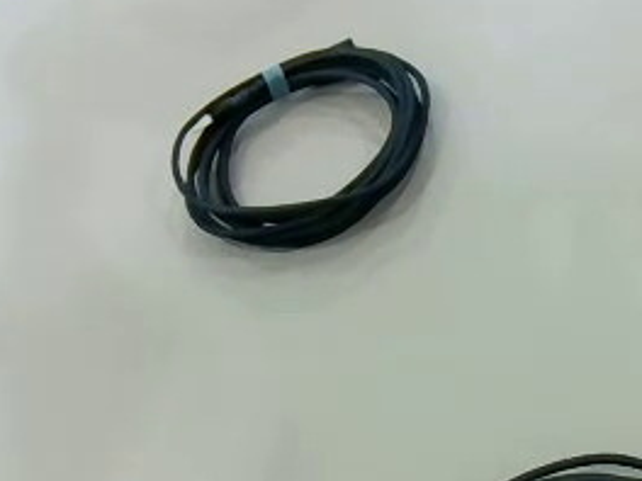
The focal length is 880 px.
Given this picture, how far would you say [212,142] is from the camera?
498mm

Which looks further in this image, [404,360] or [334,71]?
[334,71]

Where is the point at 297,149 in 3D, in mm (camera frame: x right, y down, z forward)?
(-14, -51, 493)

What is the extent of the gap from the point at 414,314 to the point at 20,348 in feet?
0.75

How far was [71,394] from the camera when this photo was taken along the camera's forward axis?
0.44m

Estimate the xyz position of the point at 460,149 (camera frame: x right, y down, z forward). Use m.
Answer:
(0.071, -0.048, 0.451)

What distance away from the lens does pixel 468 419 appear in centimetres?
35.9

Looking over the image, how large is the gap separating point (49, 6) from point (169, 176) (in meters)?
0.29

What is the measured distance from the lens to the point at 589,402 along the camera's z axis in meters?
0.34

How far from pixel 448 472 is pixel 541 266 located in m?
0.11

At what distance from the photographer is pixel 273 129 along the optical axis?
50.9 centimetres

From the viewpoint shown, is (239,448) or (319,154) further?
(319,154)

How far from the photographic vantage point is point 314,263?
43.8 centimetres

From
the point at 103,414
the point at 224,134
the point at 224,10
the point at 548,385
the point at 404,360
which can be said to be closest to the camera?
the point at 548,385

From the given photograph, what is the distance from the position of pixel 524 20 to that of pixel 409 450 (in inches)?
10.71

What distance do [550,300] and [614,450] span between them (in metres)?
0.08

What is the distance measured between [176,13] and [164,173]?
0.16 metres

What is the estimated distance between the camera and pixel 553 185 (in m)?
0.42

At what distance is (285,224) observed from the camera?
1.453 feet

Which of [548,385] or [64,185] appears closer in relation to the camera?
[548,385]

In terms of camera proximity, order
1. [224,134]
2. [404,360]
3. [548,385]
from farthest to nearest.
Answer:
[224,134] > [404,360] > [548,385]

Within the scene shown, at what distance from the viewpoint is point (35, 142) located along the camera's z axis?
59.2 cm

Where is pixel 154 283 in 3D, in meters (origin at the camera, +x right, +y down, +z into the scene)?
(-0.090, 0.021, 0.469)
